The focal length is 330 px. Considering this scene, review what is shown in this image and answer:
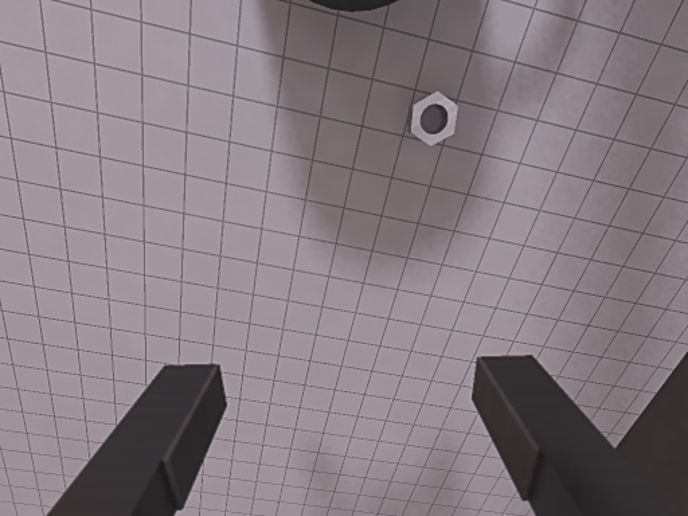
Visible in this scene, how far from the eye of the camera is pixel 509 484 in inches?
10.04

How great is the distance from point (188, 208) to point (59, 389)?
15.6 cm

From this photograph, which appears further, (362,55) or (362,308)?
(362,308)

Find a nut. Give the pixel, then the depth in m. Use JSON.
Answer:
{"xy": [445, 122], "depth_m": 0.148}

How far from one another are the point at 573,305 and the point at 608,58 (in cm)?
12.7

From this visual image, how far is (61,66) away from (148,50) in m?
0.040

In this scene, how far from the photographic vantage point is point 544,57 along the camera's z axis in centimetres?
14.5

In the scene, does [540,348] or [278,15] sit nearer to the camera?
[278,15]

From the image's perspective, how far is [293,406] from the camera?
222 mm

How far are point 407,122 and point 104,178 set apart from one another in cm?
14.9

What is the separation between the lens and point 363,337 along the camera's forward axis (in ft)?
0.660

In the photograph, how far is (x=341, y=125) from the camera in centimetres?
15.5

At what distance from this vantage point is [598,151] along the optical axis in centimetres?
16.1

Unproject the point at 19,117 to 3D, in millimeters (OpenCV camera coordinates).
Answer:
(-148, -64, 152)

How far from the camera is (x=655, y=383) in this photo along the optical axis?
21.8cm

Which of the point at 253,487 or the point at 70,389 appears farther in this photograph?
the point at 253,487

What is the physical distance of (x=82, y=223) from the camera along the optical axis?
17.1cm

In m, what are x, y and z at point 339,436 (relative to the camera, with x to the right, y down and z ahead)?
(-0.003, 0.125, 0.233)
